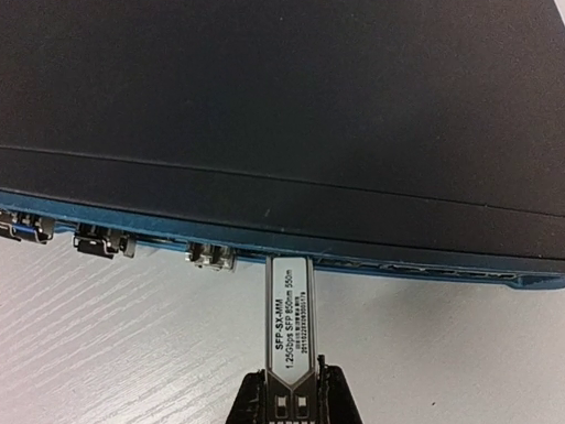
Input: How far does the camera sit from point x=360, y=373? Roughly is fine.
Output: 134 mm
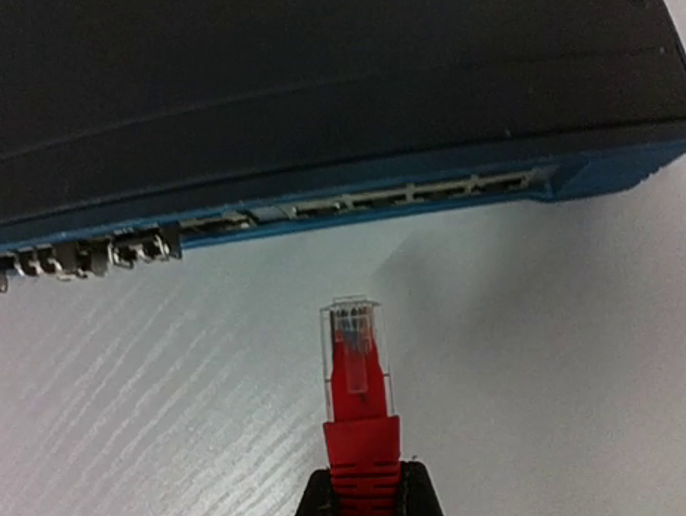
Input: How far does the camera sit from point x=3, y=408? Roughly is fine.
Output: 138 mm
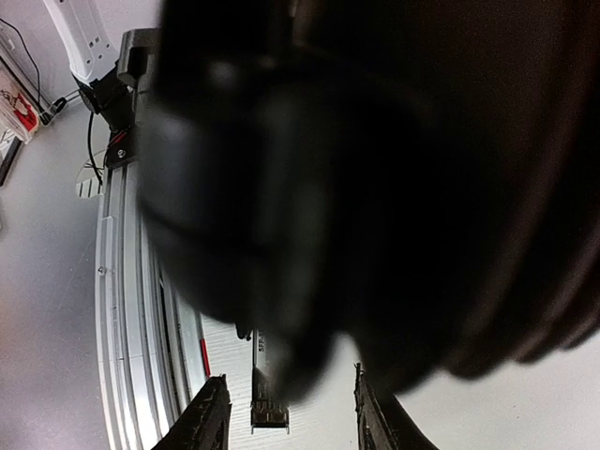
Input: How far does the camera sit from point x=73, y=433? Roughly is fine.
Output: 286 mm
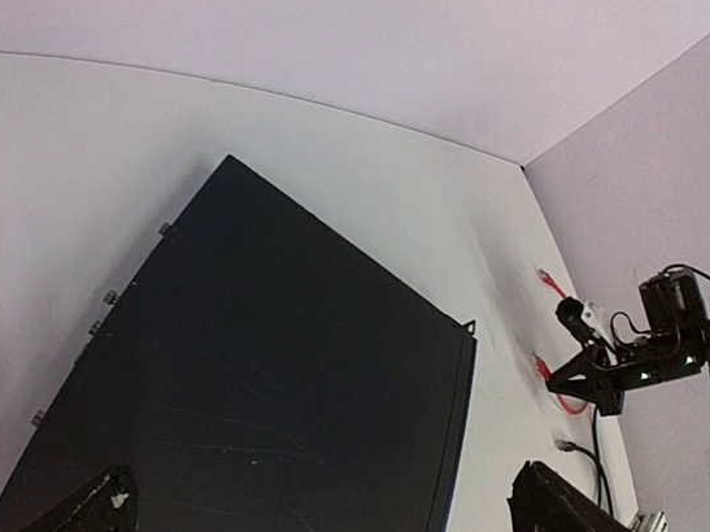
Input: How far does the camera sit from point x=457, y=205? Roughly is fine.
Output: 604 mm
